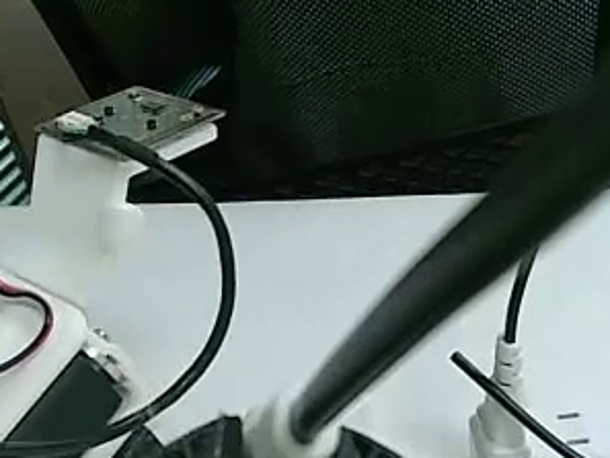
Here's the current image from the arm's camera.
Which is nearer to us in this shot, the point at column 194, row 407 or the point at column 307, row 224?
Answer: The point at column 194, row 407
